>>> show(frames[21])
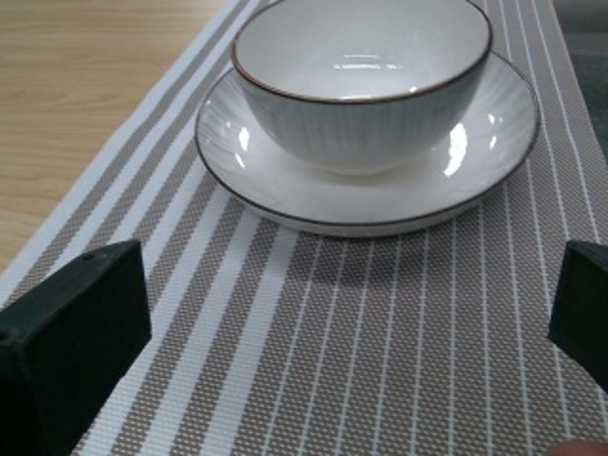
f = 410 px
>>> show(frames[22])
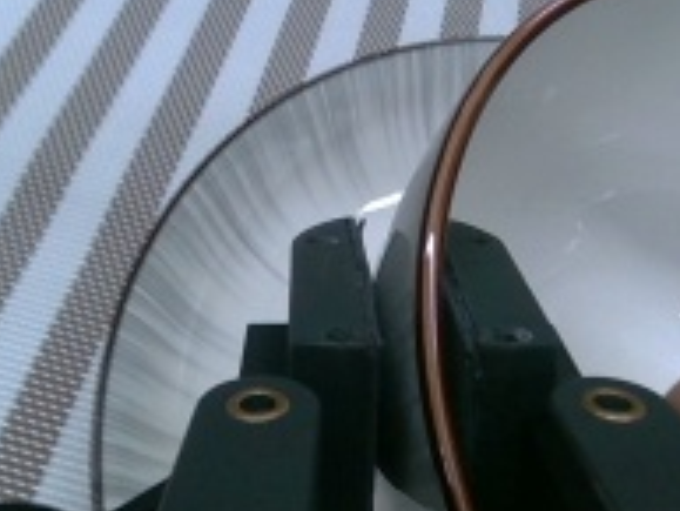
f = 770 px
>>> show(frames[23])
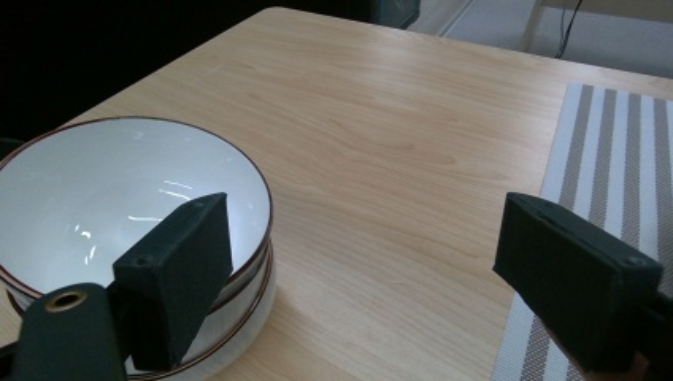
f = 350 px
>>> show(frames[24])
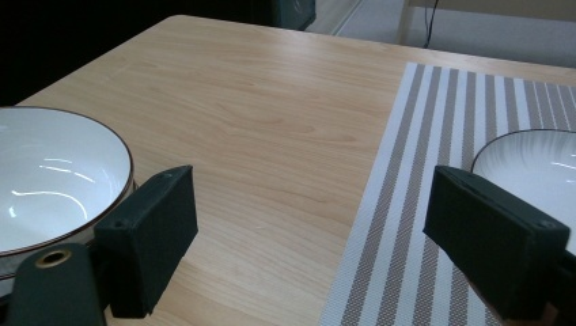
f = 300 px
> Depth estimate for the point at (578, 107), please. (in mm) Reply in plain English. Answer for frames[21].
Seen from the camera, the point at (578, 107) lies at a depth of 248 mm.
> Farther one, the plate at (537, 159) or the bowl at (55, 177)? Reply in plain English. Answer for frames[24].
As for the plate at (537, 159) and the bowl at (55, 177), the farther away is the plate.
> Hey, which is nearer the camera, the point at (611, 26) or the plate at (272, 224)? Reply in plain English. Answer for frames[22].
Comparing how far the point at (611, 26) and the plate at (272, 224) are from the camera, the nearer is the point at (611, 26).
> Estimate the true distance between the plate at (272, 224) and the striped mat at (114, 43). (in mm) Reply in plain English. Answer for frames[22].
distance from the plate at (272, 224) to the striped mat at (114, 43) is roughly 85 mm
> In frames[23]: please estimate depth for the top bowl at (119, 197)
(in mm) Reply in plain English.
The top bowl at (119, 197) sits 179 mm from the camera.
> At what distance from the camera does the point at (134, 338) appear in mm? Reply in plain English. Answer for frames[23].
The point at (134, 338) lies at roughly 65 mm from the camera.
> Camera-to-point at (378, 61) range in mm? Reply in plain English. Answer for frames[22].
From the lens, the point at (378, 61) is about 171 mm away.
